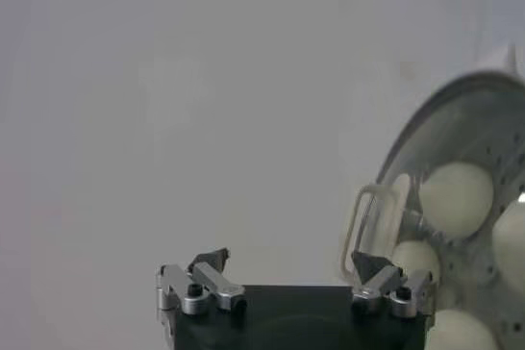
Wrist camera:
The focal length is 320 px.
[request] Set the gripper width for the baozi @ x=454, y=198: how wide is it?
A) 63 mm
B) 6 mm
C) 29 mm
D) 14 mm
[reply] A
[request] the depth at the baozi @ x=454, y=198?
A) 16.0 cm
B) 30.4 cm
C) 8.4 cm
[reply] B
